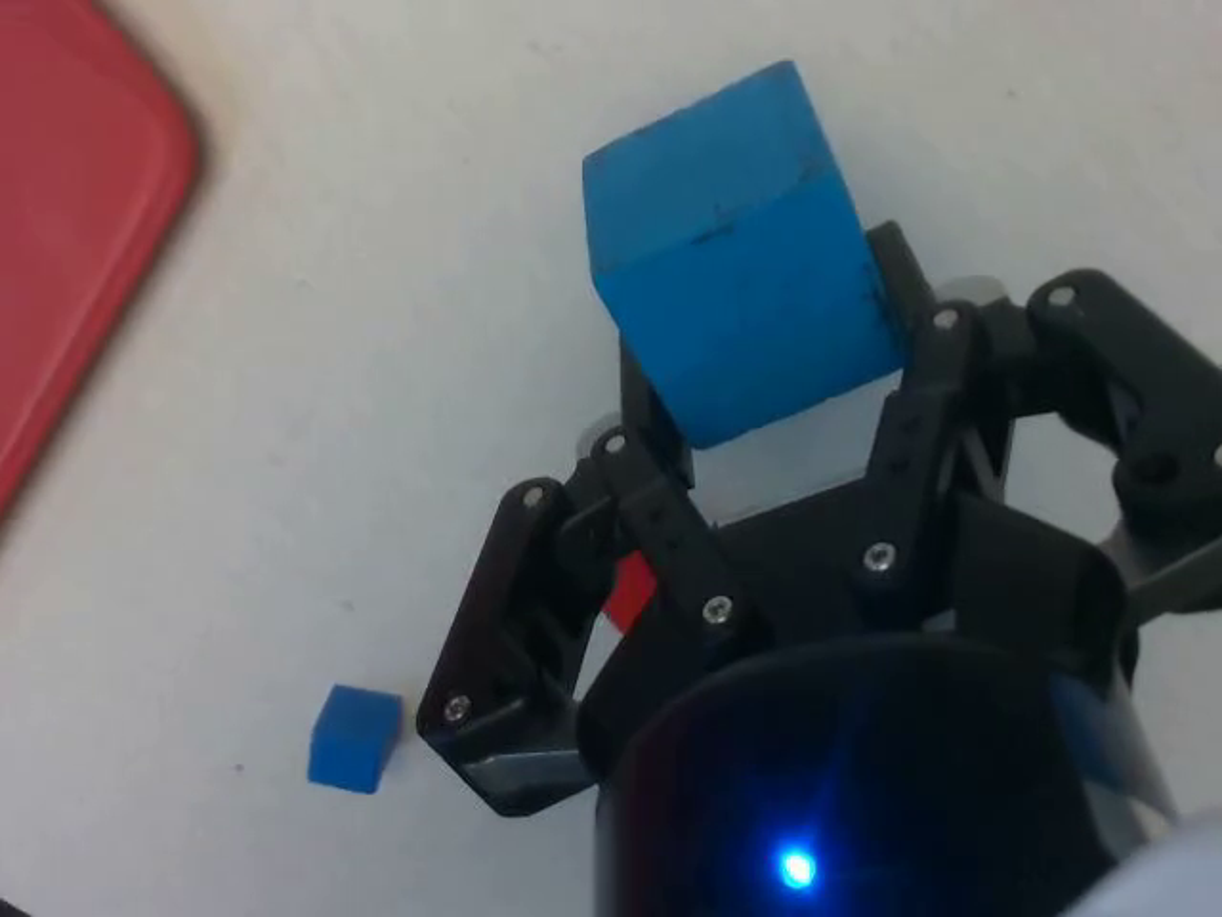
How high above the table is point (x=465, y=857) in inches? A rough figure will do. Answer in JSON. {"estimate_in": 0}
